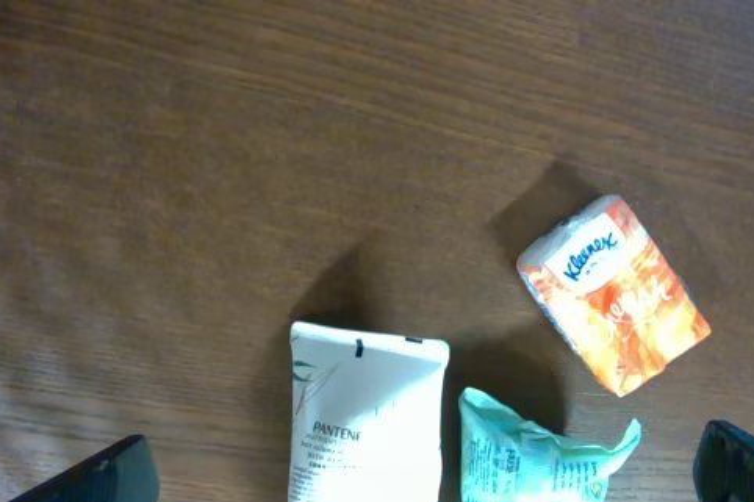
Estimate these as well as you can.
The side-to-side move that centers the gripper on the pale green pouch at pixel 535,474 is 5.0 centimetres right.
Looking down the gripper's axis, the fingertips are behind the tube at pixel 366,374 by 9.7 centimetres.
The approach-axis offset between the TCP and the orange-red pack at pixel 606,286 is 12.3 centimetres.
In image space, the end effector points at the pale green pouch at pixel 535,474 after moving down.
The distance between the lens and the pale green pouch at pixel 535,474 is 20.4 centimetres.
